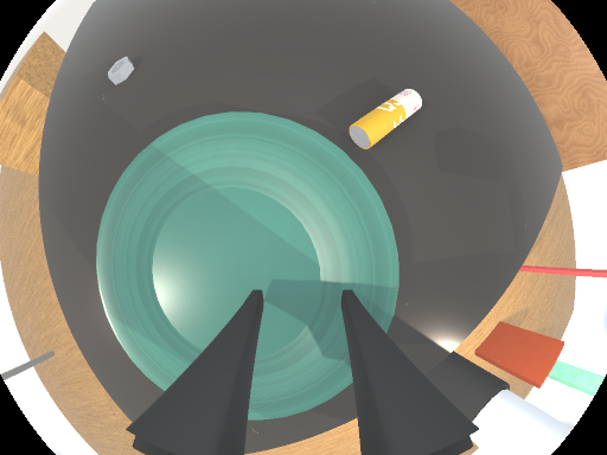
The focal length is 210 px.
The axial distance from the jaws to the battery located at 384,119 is five centimetres.
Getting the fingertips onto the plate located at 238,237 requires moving four centimetres left, three centimetres up and two centimetres forward.
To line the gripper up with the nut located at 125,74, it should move seventeen centimetres left and seventeen centimetres up.
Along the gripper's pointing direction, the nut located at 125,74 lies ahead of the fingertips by eight centimetres.
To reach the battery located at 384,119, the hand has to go right.
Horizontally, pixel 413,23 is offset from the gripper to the right.
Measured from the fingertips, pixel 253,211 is five centimetres away.
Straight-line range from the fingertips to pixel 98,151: twenty centimetres.
